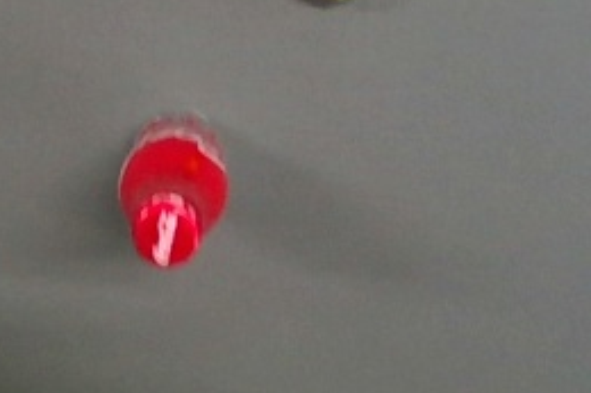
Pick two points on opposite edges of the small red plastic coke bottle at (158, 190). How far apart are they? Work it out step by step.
True size ≈ 4.9 cm
Endpoints: (119, 190), (226, 190)
Size in pixels = 226 − 119 = 107 px
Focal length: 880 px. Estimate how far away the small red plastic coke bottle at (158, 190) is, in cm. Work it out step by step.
Distance = focal length × true size ÷ size in pixels = 880 × 4.9 ÷ 107 = 40.3 cm
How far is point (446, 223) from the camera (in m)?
0.529
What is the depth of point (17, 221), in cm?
53.3
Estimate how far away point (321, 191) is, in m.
0.527
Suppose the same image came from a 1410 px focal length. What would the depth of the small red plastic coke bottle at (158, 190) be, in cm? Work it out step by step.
Distance = focal length × true size ÷ size in pixels = 1410 × 4.9 ÷ 107 = 64.6 cm
